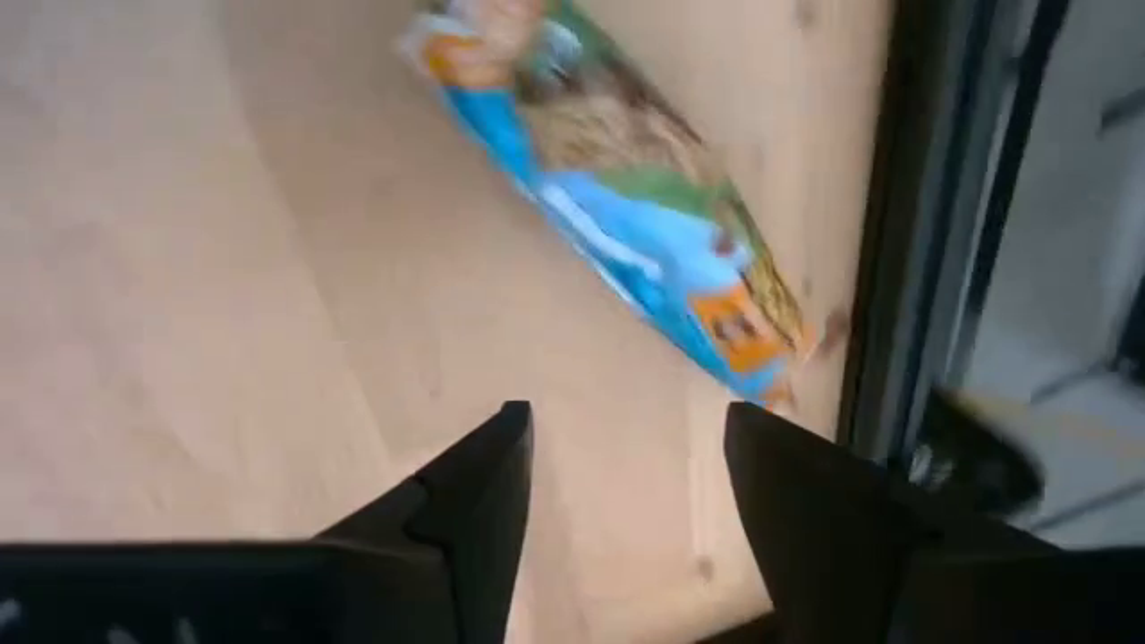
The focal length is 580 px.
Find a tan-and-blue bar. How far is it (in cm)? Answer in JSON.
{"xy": [609, 197], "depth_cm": 13.5}
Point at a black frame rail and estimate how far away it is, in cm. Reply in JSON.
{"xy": [931, 213], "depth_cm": 16.4}
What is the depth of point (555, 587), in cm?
21.5
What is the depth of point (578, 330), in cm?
16.6
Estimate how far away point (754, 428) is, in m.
0.092
